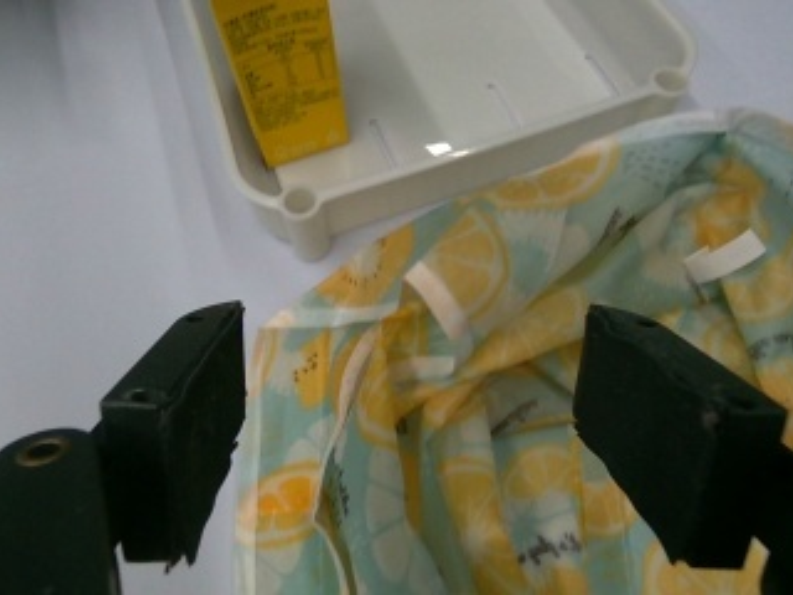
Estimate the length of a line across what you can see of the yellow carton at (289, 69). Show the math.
Physical size ≈ 4.0 cm
Opposite edges: (239, 84), (334, 57)
Size in pixels = √((334 − 239)² + (84 − 57)²) = 99 px
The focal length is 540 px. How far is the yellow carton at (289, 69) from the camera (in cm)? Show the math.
Depth = focal length × physical size / size in pixels = 540 × 4.0 / 99 = 21.8 cm
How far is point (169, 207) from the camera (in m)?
0.258
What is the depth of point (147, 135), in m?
0.280
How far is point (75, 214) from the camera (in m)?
0.260
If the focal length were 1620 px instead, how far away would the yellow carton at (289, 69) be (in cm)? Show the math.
Depth = focal length × physical size / size in pixels = 1620 × 4.0 / 99 = 65.5 cm
